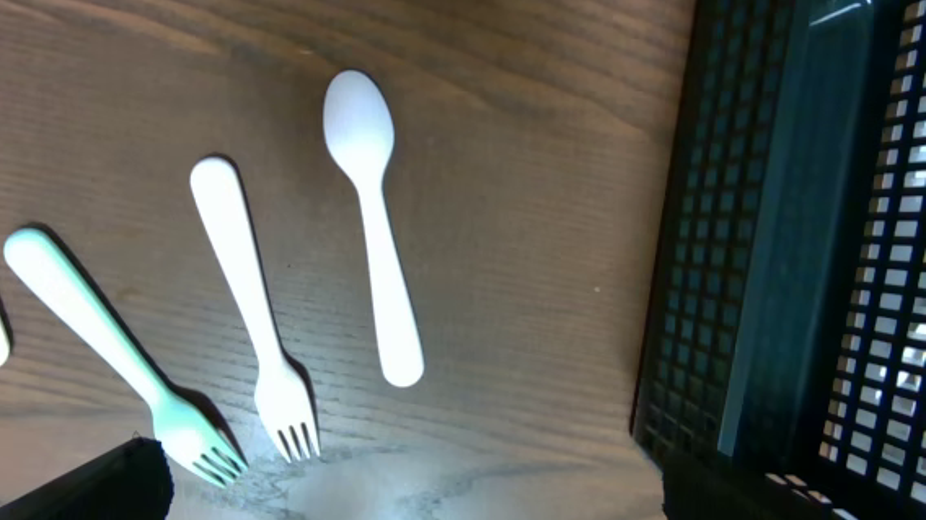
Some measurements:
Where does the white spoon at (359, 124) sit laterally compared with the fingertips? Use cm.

2.4 to the left

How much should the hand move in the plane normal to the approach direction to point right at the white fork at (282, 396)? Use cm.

6.4 to the left / 10.0 down

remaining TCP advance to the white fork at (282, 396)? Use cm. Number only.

14.7

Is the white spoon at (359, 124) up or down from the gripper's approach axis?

up

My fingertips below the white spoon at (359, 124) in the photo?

yes

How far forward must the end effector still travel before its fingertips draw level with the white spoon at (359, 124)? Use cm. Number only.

19.6

